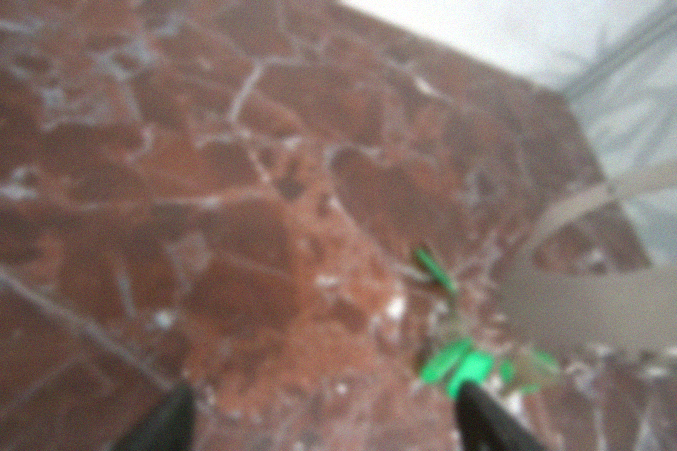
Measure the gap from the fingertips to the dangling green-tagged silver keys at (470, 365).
202 mm
